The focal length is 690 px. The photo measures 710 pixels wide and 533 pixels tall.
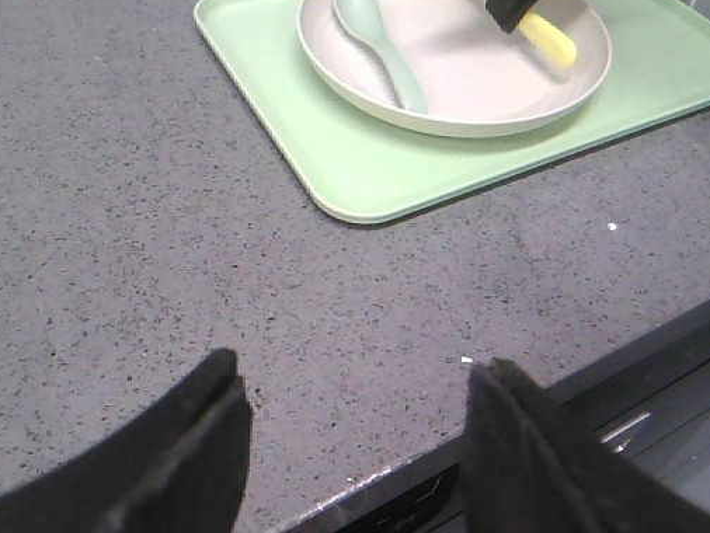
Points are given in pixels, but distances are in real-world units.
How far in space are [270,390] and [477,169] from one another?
19.6 cm

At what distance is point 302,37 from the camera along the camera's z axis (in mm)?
455

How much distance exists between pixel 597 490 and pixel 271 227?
0.328 meters

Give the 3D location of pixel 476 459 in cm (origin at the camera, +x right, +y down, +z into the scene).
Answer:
(2.0, 3.2, 11.6)

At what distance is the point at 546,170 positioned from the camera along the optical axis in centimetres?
43.7

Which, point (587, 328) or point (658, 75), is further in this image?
point (658, 75)

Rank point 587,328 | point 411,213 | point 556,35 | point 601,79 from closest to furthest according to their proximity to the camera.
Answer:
point 587,328, point 411,213, point 601,79, point 556,35

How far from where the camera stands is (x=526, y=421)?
0.311 feet

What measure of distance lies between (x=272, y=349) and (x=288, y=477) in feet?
0.214

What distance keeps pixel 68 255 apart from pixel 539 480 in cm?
33.7

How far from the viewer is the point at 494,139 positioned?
448 mm

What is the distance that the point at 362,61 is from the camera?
1.604 feet

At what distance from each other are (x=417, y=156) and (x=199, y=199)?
0.450 ft

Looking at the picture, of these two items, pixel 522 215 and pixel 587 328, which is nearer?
pixel 587 328

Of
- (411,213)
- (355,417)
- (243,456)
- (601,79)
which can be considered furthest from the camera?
(601,79)

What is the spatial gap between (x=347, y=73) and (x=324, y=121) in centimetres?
4.9

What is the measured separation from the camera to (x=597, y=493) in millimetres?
77

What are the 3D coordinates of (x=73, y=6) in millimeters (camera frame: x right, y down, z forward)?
(-215, -199, 529)

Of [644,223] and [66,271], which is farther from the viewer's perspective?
[644,223]

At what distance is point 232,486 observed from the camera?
4.26 inches

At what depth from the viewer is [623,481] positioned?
0.261 feet

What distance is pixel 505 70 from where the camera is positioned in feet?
1.621

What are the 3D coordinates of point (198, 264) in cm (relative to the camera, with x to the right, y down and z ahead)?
(-8.4, -0.1, 37.4)
